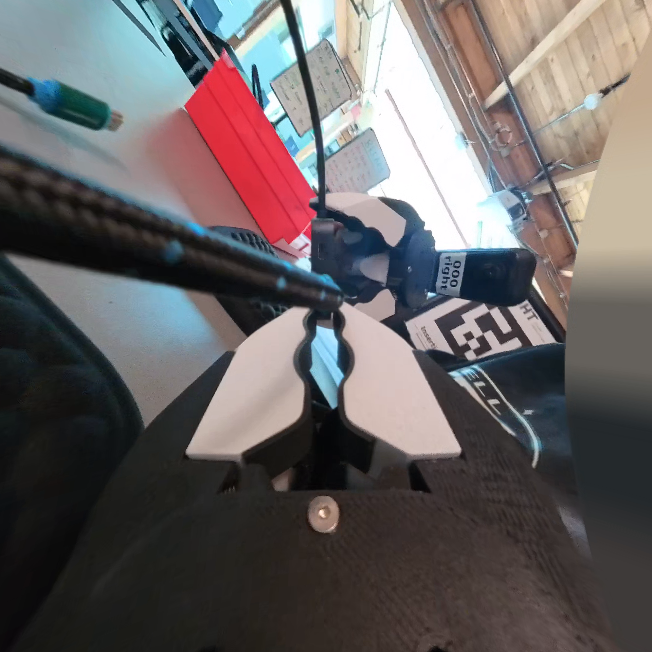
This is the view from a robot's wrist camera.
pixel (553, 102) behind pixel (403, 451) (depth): 2.9 m.
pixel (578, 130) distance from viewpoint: 2.9 m.
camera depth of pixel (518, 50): 3.0 m.
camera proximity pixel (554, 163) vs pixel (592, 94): Pixel (592, 94).
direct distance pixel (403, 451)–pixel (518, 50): 4.7 m.
